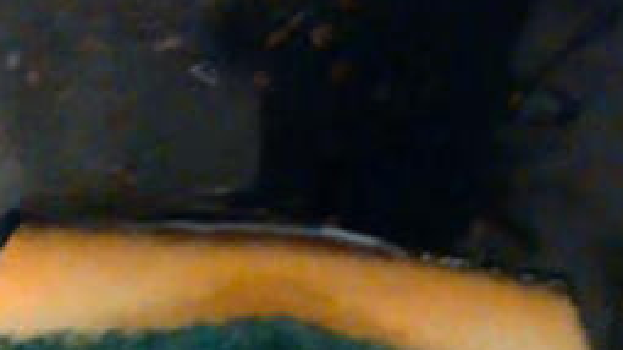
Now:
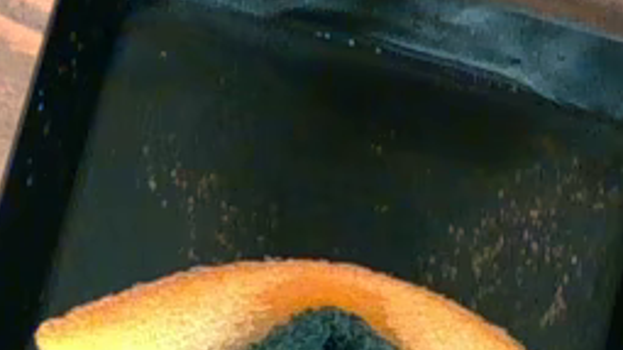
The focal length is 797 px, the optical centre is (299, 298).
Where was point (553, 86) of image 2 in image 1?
out of view
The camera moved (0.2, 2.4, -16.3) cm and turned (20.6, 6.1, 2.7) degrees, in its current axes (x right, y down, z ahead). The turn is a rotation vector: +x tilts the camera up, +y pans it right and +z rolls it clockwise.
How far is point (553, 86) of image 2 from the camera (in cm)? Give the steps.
Match in image 1: out of view, so can't triangulate
Depth ≈ 24.3 cm
